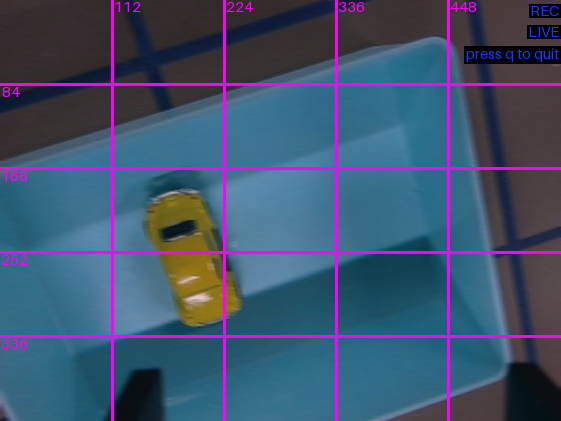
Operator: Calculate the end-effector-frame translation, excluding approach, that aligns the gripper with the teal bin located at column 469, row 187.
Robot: Right: 4.0 inches, up: 1.1 inches
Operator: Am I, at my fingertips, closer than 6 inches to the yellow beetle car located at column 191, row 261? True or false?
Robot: False
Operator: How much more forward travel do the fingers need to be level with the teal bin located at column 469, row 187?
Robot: 7.8 inches
